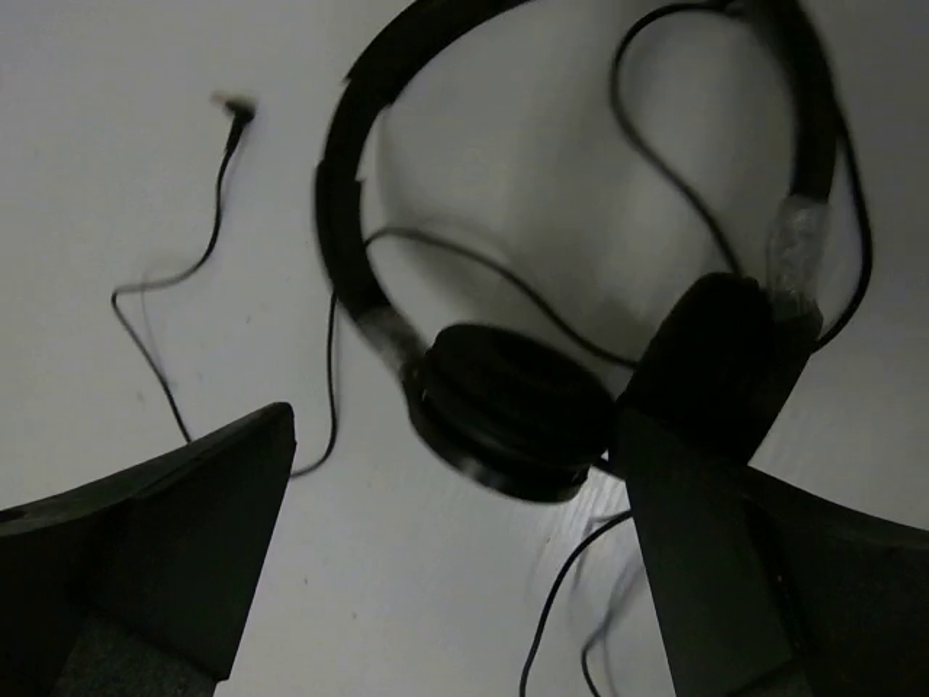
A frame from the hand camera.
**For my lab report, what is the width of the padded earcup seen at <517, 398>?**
roughly 0.057 m

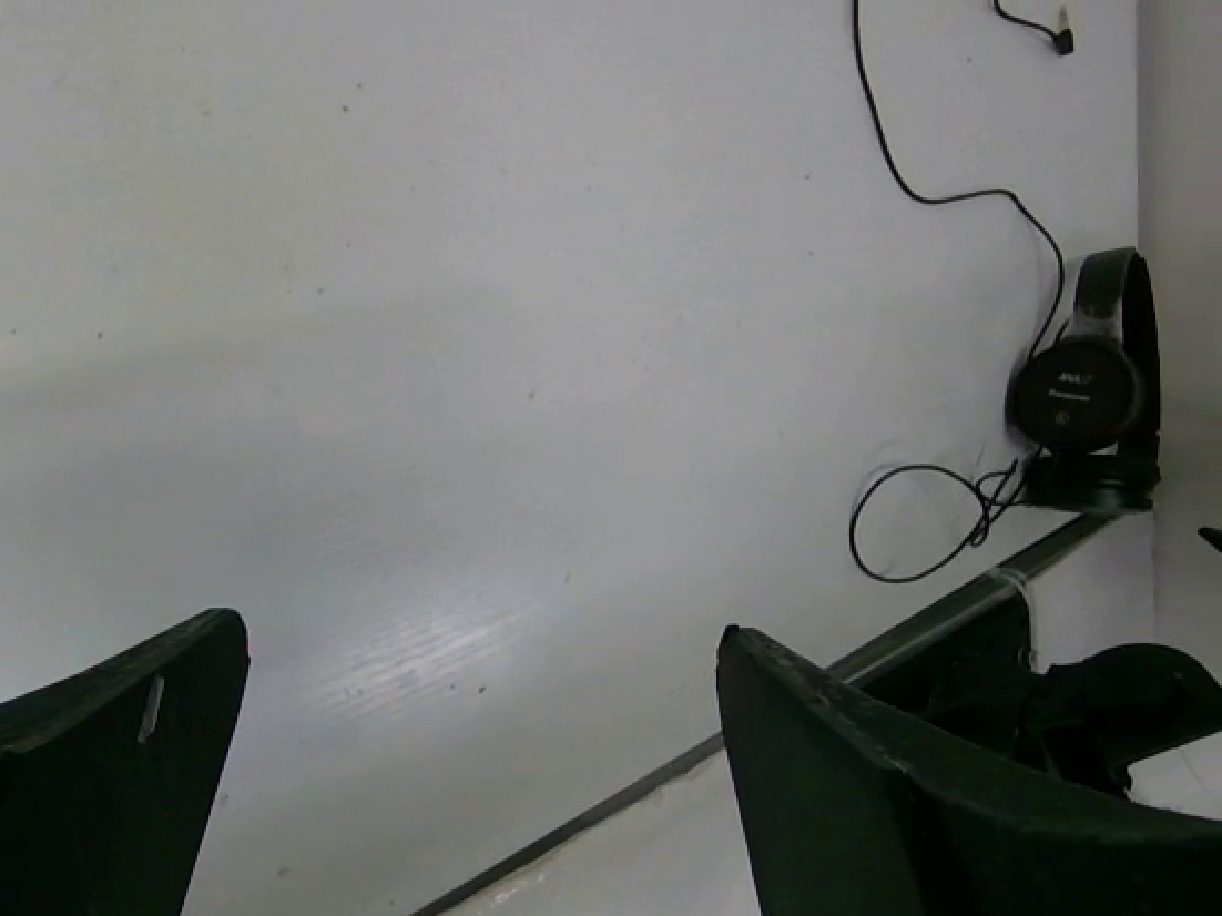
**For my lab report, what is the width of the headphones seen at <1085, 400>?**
roughly 0.087 m

